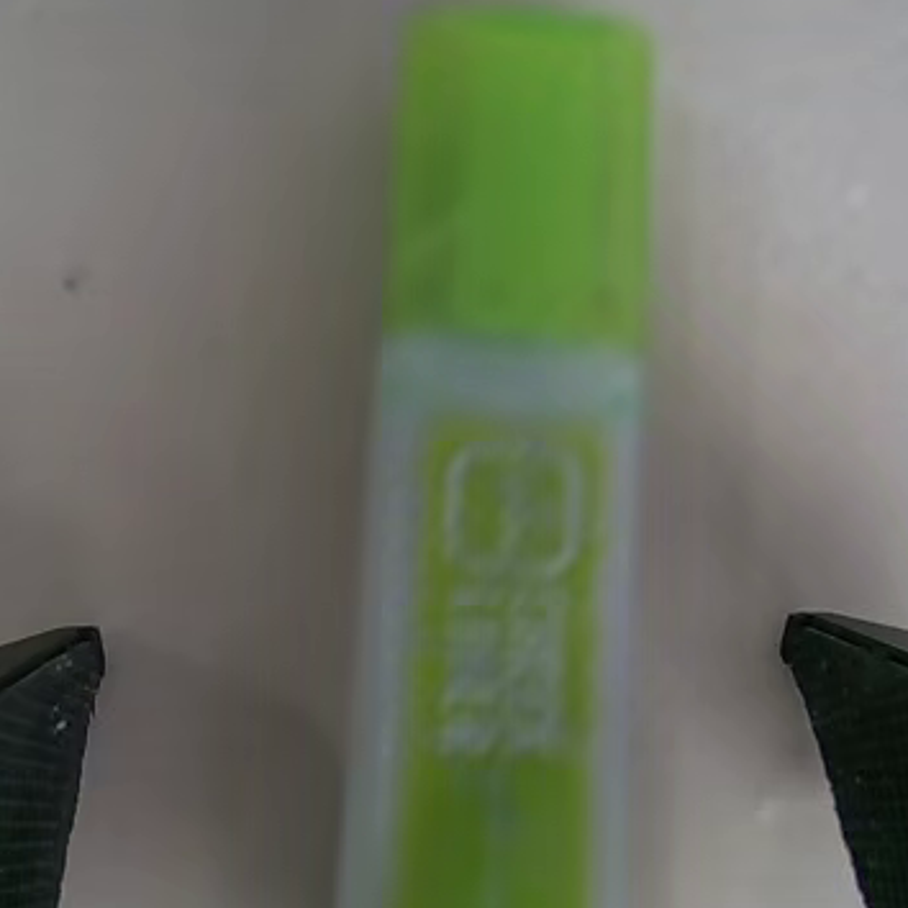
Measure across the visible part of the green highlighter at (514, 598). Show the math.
Physical size ≈ 2.3 cm
Edge pixels: (365, 588), (626, 607)
Size in the image = √((626 - 365)² + (607 - 588)²) = 262 px
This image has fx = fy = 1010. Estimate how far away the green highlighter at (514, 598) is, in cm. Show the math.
Depth = focal length × physical size / size in the image = 1010 × 2.3 / 262 = 8.9 cm
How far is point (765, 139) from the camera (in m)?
0.108
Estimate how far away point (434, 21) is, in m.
0.092
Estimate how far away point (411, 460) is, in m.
0.089
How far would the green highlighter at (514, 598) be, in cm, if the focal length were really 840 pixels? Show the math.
Depth = focal length × physical size / size in the image = 840 × 2.3 / 262 = 7.4 cm
